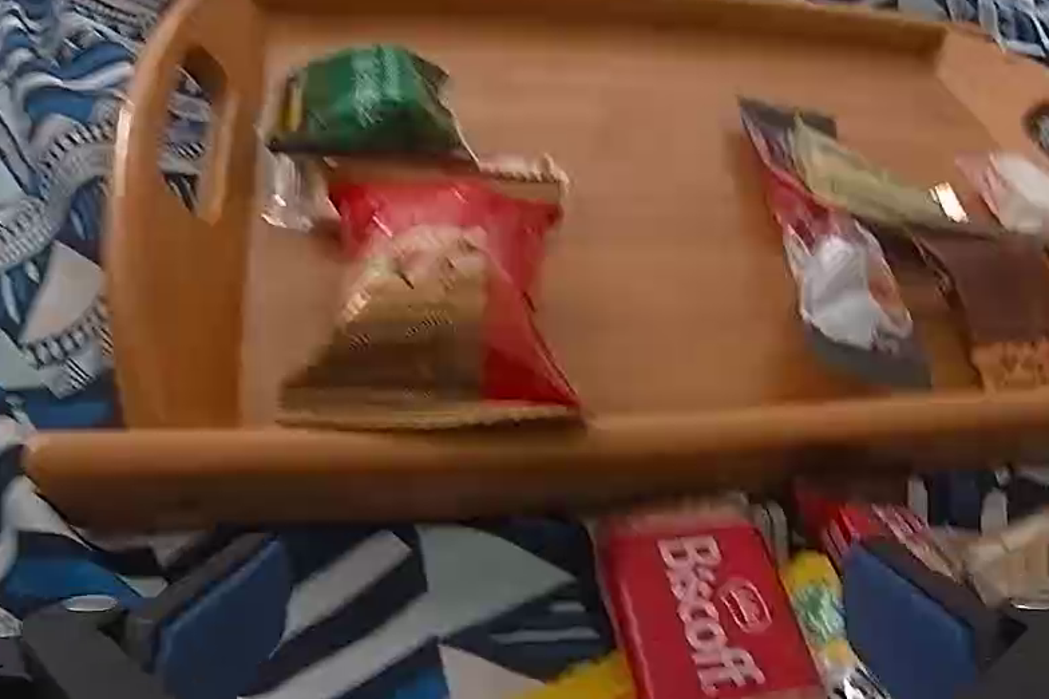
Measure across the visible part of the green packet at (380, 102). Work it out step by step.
Actual size: about 5.1 cm
Endpoints: (280, 101), (446, 103)
Apparent size = sqrt((446 - 280)^2 + (103 - 101)^2) = 166 px
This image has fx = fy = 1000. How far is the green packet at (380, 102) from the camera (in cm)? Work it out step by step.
Distance from the camera = focal length * actual size / apparent size = 1000 * 5.1 / 166 = 30.7 cm
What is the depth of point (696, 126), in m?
0.355
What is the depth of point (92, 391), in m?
0.221
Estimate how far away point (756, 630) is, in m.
0.184
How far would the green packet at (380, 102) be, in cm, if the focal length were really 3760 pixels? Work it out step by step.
Distance from the camera = focal length * actual size / apparent size = 3760 * 5.1 / 166 = 115.5 cm
